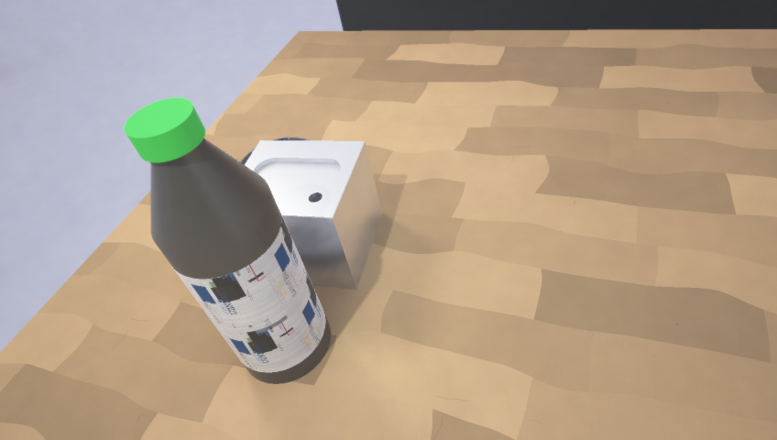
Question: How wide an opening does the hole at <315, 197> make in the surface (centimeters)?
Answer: 0.9

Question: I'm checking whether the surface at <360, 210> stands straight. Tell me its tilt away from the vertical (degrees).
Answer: 0

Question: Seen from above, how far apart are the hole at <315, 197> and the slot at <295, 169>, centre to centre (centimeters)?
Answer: 3.7

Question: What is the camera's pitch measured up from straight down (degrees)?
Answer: 46

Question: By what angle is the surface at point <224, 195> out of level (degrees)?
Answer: 64

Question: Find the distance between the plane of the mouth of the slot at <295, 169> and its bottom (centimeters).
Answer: 0.4

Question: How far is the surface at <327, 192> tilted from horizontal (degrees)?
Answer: 1

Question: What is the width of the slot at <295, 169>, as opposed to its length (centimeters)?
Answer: 2.6

